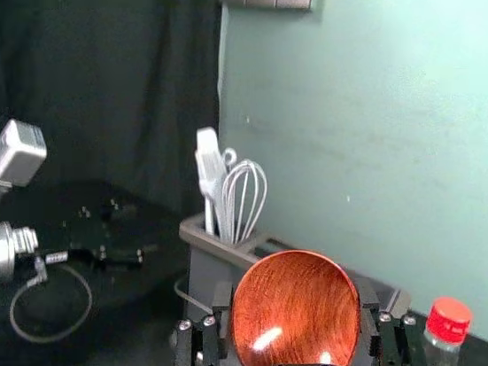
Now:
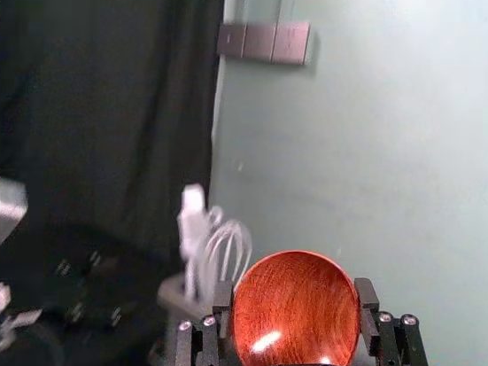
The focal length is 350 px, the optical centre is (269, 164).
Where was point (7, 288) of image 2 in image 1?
[33, 231]
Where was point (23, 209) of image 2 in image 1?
[43, 151]
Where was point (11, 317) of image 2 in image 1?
[41, 257]
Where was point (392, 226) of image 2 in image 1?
[400, 173]
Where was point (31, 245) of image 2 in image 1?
[48, 200]
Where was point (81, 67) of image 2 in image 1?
[81, 19]
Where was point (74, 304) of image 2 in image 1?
[99, 245]
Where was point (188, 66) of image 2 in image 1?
[190, 16]
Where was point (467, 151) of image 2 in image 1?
[477, 95]
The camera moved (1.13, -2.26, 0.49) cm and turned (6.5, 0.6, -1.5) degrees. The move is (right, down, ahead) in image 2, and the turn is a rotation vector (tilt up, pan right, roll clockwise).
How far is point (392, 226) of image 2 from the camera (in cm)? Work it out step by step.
Same point in image 1: (400, 173)
Lens distortion: small
Corrected for the turn = (400, 173) rotated by (-6.5, -0.6, 1.5) degrees = (396, 216)
Parallax in y = 216 − 226 = -10 px
Pixels from centre = 216 − 164 = 52 px
Depth = (focal length × move down − pixels from centre × move ahead) ÷ parallax = (350 × (-2.26) − 52 × 0.49) ÷ (-10) = (-791 − 25.48) ÷ (-10) = -816.48 ÷ (-10) = 81.6 cm
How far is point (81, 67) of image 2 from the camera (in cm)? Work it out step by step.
Same point in image 1: (81, 19)
Lens distortion: small
Corrected for the turn = (81, 19) rotated by (-6.5, -0.6, 1.5) degrees = (87, 58)
Parallax in y = 58 − 67 = -9 px, too small to triangulate
Depth by eye ≈ 76.4 cm
